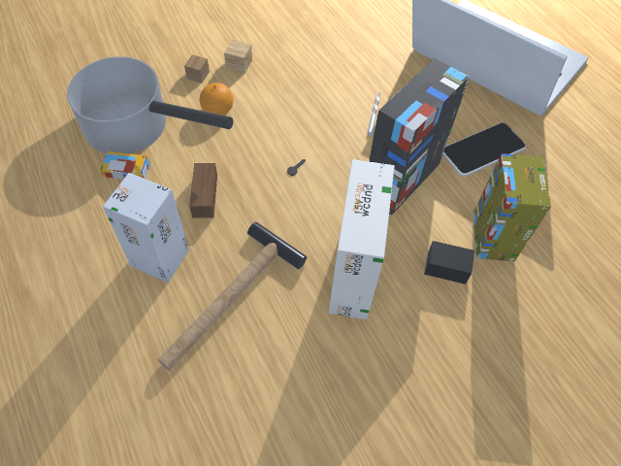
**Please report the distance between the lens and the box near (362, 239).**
795 millimetres

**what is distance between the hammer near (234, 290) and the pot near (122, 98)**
515 millimetres

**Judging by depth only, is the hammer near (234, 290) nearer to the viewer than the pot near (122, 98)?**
Yes

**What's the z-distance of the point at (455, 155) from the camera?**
1130 millimetres

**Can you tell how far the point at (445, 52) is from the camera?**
1225 millimetres

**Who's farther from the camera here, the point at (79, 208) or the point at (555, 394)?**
The point at (79, 208)

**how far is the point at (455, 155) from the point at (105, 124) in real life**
651 millimetres

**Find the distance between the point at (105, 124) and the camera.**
1042 millimetres

